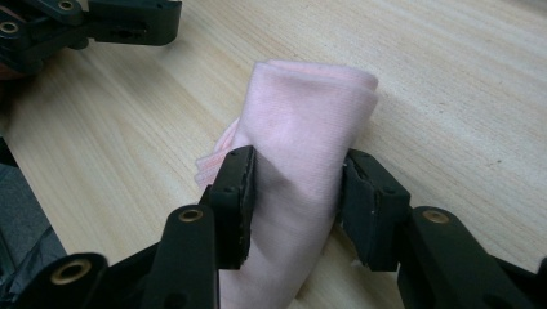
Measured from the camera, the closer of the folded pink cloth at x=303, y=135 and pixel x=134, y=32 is the folded pink cloth at x=303, y=135.
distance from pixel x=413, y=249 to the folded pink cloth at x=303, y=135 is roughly 43 millimeters
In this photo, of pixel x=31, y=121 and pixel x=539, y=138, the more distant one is pixel x=31, y=121.
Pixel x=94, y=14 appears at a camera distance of 124 millimeters.
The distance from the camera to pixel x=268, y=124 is 92 millimeters.
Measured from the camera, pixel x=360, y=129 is 88 millimeters away.
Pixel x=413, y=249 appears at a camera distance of 60 millimeters.
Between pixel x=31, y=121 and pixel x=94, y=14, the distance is 100 millimeters.
